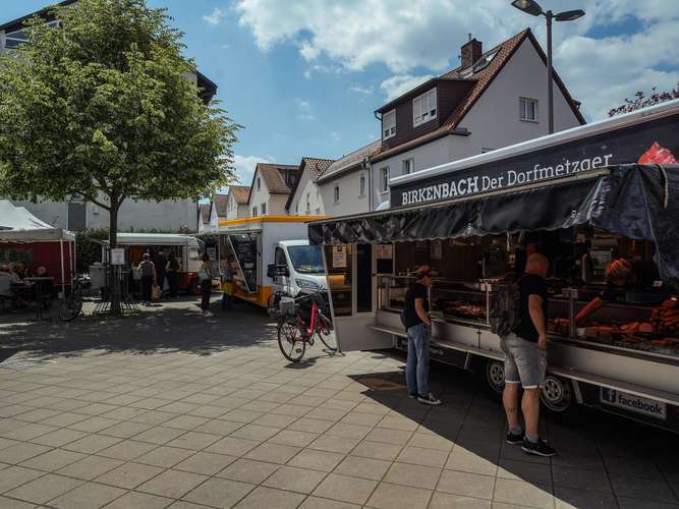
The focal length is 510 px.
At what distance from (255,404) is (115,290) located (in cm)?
983

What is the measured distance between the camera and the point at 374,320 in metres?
8.16

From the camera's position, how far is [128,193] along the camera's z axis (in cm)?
1460

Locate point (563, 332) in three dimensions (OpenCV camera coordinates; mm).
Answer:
(2228, 775, 5102)

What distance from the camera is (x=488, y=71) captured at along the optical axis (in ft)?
72.6

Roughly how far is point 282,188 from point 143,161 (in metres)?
30.6

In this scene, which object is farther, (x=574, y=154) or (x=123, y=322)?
(x=123, y=322)

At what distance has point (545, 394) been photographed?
17.8 feet

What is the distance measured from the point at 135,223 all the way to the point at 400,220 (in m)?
28.6

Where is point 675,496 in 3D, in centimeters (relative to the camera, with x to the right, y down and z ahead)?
(244, 175, 372)

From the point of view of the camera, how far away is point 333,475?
4129 mm

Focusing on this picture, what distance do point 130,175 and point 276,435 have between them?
10.1 m

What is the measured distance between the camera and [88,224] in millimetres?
29828

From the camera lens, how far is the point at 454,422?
5445 mm

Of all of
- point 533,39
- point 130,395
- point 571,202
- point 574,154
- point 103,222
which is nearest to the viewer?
point 571,202

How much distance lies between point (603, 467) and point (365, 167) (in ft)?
75.6

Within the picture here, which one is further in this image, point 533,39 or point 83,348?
point 533,39

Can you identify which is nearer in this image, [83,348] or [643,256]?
[643,256]

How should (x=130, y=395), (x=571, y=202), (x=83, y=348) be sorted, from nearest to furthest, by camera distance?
(x=571, y=202), (x=130, y=395), (x=83, y=348)

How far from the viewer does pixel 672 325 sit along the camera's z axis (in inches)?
182

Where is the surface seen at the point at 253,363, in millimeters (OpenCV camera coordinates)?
(-1410, 1804, 8453)

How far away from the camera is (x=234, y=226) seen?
644 inches

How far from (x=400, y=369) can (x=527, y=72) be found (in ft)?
61.7
